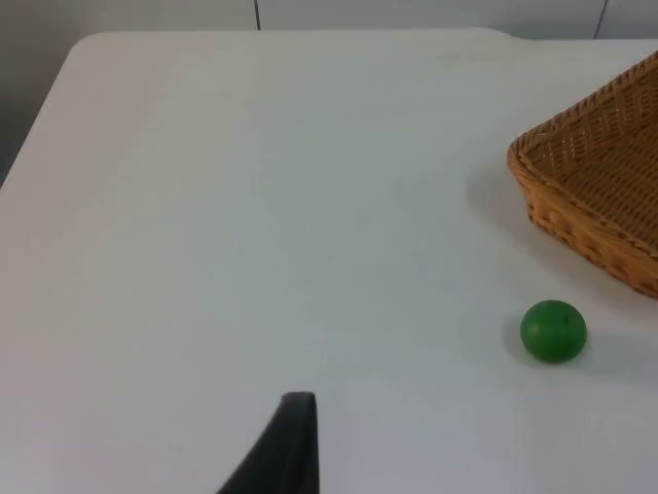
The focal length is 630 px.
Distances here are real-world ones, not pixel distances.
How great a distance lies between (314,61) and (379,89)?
0.089m

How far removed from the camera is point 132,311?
0.482m

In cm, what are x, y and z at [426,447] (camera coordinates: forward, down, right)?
(41.1, 12.2, 6.0)

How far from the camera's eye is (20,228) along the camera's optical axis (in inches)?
21.19

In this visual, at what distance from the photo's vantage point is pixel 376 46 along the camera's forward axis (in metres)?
0.719

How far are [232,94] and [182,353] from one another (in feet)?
1.036

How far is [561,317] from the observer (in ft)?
1.404

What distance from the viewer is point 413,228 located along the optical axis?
1.754 ft

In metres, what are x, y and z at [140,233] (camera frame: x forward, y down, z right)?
(0.534, -0.022, -0.163)

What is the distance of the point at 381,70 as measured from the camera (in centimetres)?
68.8

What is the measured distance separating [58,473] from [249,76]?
443 mm

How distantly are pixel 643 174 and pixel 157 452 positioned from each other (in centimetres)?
45.3

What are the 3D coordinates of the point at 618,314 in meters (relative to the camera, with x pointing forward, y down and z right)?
(0.477, 0.042, 0.214)

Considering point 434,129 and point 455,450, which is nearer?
point 455,450

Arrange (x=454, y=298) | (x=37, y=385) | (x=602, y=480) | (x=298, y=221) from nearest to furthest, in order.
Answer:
(x=602, y=480) < (x=37, y=385) < (x=454, y=298) < (x=298, y=221)

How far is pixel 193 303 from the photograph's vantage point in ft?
1.597

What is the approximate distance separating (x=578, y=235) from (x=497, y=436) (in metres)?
0.170

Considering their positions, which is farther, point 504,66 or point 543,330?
point 504,66

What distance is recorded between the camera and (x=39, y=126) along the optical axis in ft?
2.065

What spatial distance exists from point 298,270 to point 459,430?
6.94 inches

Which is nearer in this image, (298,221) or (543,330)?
(543,330)

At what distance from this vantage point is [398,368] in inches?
17.64

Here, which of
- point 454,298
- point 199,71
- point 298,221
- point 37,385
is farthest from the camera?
point 199,71
